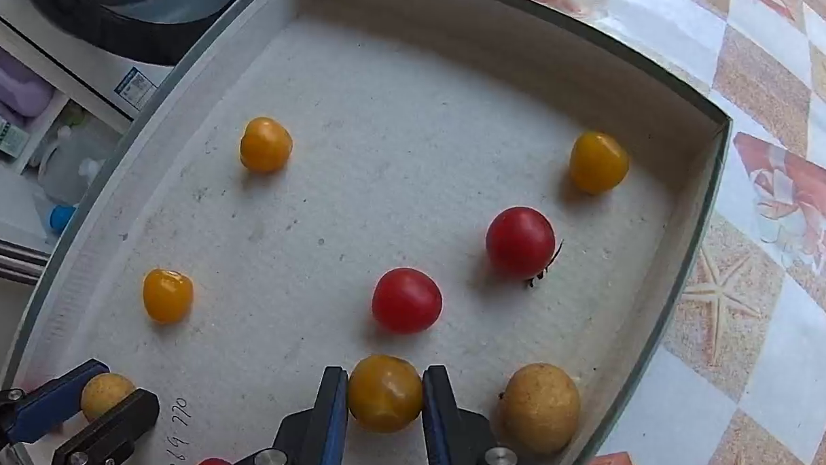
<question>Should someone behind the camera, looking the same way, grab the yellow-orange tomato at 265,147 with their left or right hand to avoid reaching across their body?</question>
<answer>Left.</answer>
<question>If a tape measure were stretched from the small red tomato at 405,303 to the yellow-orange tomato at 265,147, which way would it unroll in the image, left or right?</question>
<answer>Left.</answer>
